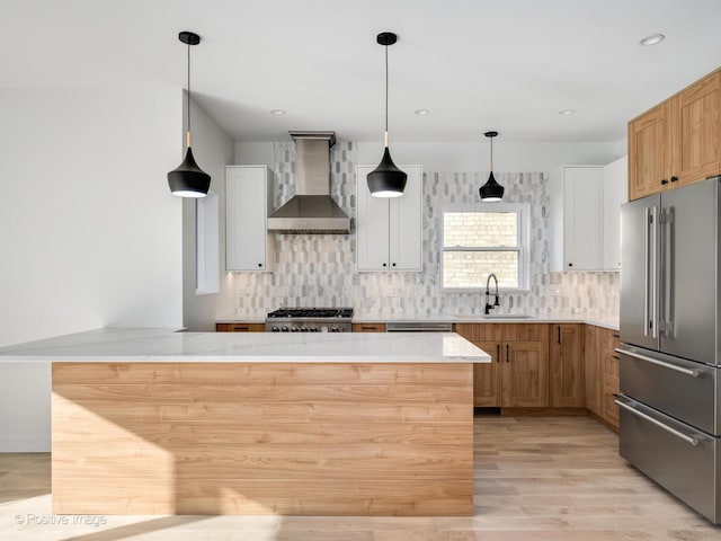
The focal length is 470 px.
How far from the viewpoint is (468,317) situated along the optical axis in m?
4.83

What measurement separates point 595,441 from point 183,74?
170 inches

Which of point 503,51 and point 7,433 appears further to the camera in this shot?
point 7,433

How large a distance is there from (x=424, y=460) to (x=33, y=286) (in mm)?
3225

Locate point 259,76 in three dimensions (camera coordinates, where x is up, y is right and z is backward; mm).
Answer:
(1414, -734, -3400)

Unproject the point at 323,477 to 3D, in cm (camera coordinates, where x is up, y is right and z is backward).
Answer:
(-114, -20, -258)

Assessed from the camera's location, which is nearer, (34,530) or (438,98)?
(34,530)

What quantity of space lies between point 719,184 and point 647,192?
0.75 metres

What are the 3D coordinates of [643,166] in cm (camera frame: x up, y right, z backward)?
(71, 194, -320)

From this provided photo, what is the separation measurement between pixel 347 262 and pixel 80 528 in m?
3.31

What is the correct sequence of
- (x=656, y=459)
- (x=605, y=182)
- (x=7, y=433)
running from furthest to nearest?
(x=605, y=182) > (x=7, y=433) > (x=656, y=459)

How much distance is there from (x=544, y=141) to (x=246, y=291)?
3.65m

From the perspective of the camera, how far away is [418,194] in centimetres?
483

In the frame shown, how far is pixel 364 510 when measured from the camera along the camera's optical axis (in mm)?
2572

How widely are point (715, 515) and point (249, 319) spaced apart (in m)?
3.75

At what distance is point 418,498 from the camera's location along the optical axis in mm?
2568

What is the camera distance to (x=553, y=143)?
515 centimetres

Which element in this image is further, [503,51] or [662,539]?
[503,51]

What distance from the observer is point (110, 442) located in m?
2.58

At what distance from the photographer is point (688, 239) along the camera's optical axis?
8.56 feet

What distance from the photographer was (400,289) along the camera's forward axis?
16.9 feet

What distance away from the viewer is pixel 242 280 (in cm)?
514

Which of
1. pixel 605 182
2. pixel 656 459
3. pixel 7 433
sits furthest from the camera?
pixel 605 182
